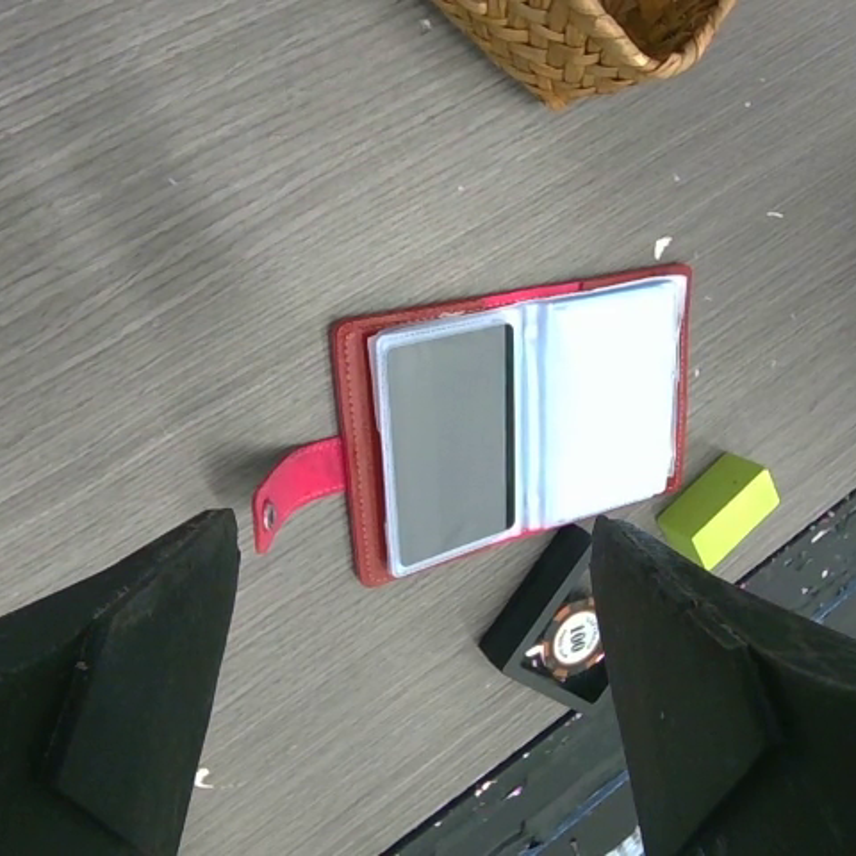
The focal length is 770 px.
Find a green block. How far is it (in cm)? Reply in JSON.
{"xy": [726, 500], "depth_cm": 34.9}
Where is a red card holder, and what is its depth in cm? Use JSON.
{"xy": [327, 468], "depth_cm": 27.7}
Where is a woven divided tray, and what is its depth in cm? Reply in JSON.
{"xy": [578, 49], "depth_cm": 22.1}
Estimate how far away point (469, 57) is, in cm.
25.7
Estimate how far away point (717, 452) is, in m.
0.370
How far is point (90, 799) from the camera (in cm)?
8.4
